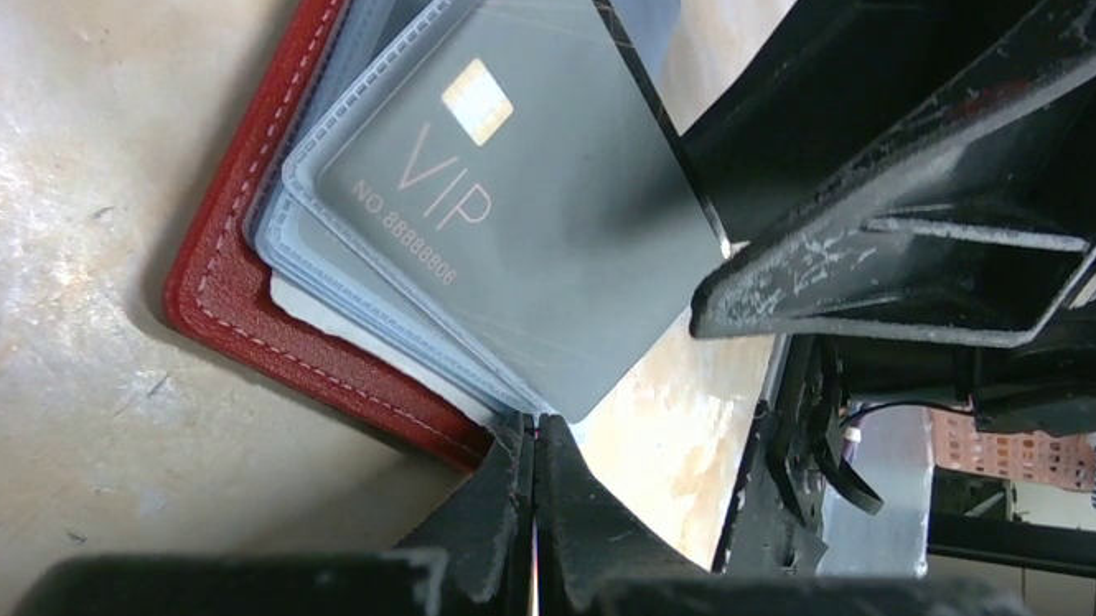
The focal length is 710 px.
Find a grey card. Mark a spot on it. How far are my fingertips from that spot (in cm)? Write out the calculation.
Where the fingertips would meet: pixel (534, 430), depth: about 14.9 cm
Grey card: pixel (505, 180), depth: about 11.6 cm
Ahead = object depth - fingertip depth = 11.6 - 14.9 = -3.3 cm
Right of the fingertips: about -0.5 cm
Down from the fingertips: about -4.5 cm
Straight-line distance = sqrt(ahead^2 + right^2 + down^2) = sqrt((-3.3)^2 + (-0.5)^2 + (-4.5)^2) = 5.6 cm
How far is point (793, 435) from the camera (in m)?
0.311
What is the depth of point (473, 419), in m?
0.134
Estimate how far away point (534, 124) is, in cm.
11.5
